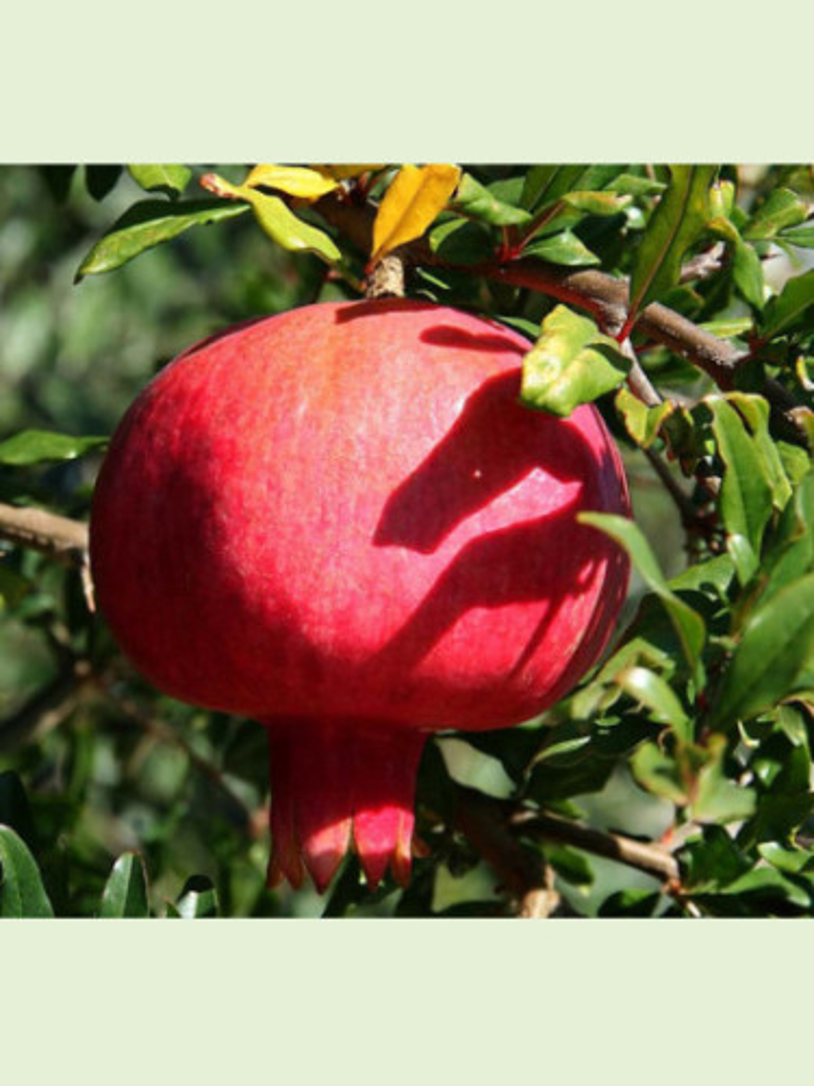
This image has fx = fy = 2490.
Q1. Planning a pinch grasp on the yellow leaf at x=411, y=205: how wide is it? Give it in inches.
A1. 0.4 in

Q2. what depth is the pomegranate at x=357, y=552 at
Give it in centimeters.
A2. 38.5 cm

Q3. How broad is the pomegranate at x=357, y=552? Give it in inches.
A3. 3.6 in

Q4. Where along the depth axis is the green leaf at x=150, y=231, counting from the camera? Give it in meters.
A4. 0.444 m

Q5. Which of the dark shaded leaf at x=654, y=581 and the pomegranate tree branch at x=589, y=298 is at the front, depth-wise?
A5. the dark shaded leaf

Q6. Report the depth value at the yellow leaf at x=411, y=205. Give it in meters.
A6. 0.419 m

